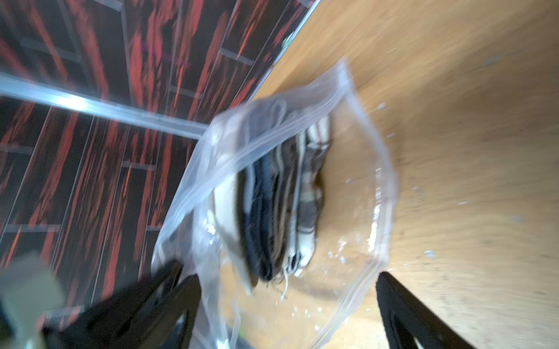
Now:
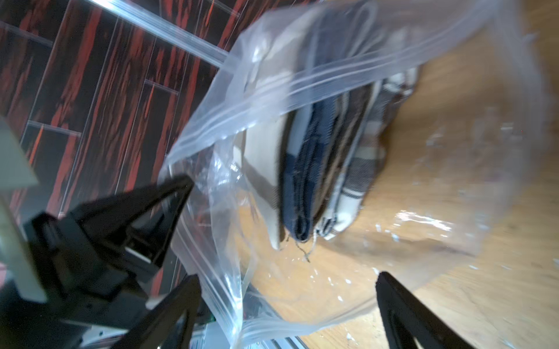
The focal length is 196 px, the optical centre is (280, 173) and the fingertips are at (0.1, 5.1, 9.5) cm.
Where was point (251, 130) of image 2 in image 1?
[217, 195]
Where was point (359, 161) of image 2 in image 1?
[303, 204]
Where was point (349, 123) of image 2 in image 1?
[287, 178]
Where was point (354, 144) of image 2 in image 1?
[296, 192]
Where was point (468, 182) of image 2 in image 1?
[373, 206]
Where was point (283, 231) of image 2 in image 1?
[254, 277]
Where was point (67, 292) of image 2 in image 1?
out of view
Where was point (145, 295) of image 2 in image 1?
out of view
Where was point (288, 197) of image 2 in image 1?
[250, 247]
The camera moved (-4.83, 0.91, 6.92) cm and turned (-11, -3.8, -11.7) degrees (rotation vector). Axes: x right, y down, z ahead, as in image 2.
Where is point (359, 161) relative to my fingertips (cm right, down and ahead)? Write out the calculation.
In image 1: (303, 204)
Lens distortion: small
Without the rotation = (303, 204) rotated by (11, 3.8, 11.7) degrees = (313, 172)
Shift in x = 313 - 359 = -46 px
Pixels from centre = 313 - 280 = 33 px
Depth = (focal length * move right - pixels from centre * move ahead) / shift = (196 * (-4.83) - 33 * 6.92) / (-46) = (-946.68 - 228.36) / (-46) = -1175.04 / (-46) = 25.5 cm
Right of the camera = (x - centre x) * depth / focal length = (359 - 280) * 25.5 / 196 = 10.3 cm
Down from the camera = (y - centre y) * depth / focal length = (161 - 173) * 25.5 / 196 = -1.6 cm
From the fingertips = (right, down, depth) - fingertips = (10.3, -1.6, 25.5) - (0.1, 5.1, 9.5) = (10.2, -6.7, 16.0) cm
Would the fingertips close on that exact spot? no
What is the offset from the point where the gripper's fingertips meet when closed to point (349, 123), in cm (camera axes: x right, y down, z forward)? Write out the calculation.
In image 1: (287, 178)
Lens distortion: small
Without the rotation = (287, 178) rotated by (11, 3.8, 11.7) degrees = (303, 143)
Shift in x = 303 - 349 = -46 px
Pixels from centre = 303 - 280 = 23 px
Depth = (focal length * move right - pixels from centre * move ahead) / shift = (196 * (-4.83) - 23 * 6.92) / (-46) = (-946.68 - 159.16) / (-46) = -1105.84 / (-46) = 24.0 cm
Right of the camera: about 8.4 cm
Down from the camera: about -5.7 cm
From the fingertips = (right, down, depth) - fingertips = (8.4, -5.7, 24.0) - (0.1, 5.1, 9.5) = (8.3, -10.8, 14.5) cm
Would the fingertips close on that exact spot? no
